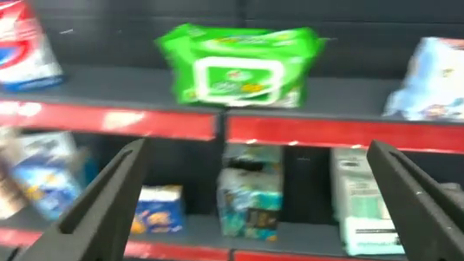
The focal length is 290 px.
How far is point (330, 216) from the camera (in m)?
0.771
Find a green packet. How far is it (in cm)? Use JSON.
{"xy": [240, 66], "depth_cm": 38.9}
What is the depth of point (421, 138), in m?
0.423
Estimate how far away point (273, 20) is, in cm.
60.1
